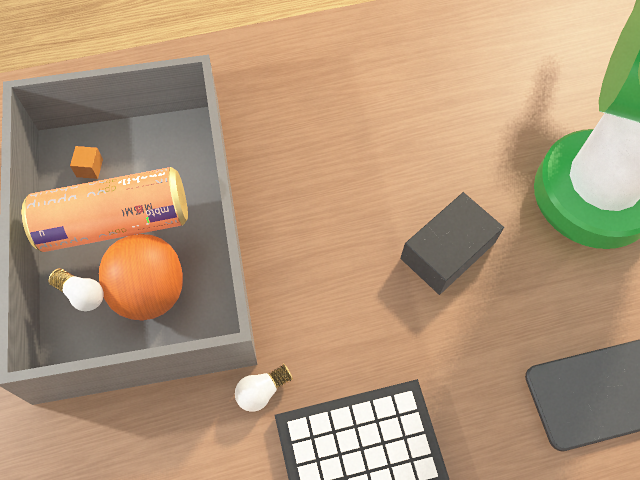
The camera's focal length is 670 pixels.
Input: What's the distance to the box @ (451, 242) from the camera position (centimeters)? Leave out the unit.
Output: 62.5
Input: What's the distance to the block @ (86, 162) from the camera position (centimeters)? Leave out the unit.
Output: 67.0
Input: What's the distance to the point at (442, 220) from the camera position (centimeters)? Leave out the unit.
Output: 63.5
Input: What's the distance to the bulb @ (77, 289) from the camera position (centimeters)? Leave out the unit.
Output: 55.8
Input: What's the distance to the point at (615, 298) from the camera position (centimeters)? Leave out the unit.
Output: 64.3
Input: What's the distance to the point at (448, 283) from the camera position (centimeters)? Leave out the unit.
Output: 62.8
Input: How far is the point at (432, 413) from me, looking through this camera (centimeters)? Leave out the unit.
Output: 59.3
Input: Range to the point at (587, 326) (centimeters)? Leave out the unit.
Output: 63.1
